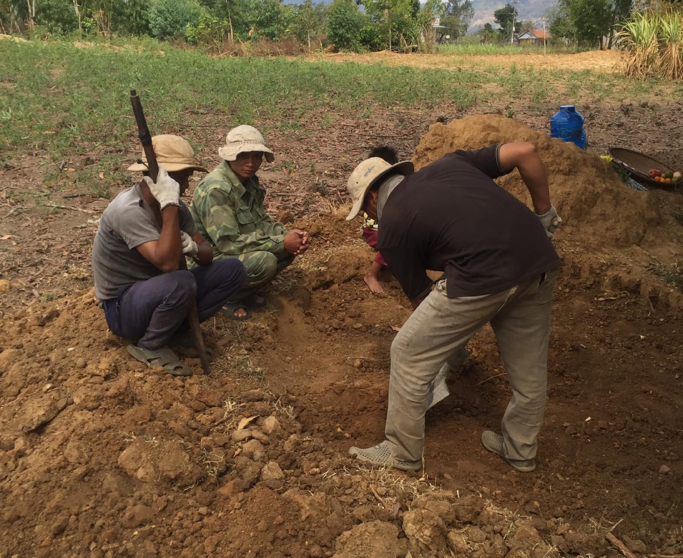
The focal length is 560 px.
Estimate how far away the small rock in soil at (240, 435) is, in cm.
290.6
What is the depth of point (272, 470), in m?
2.670
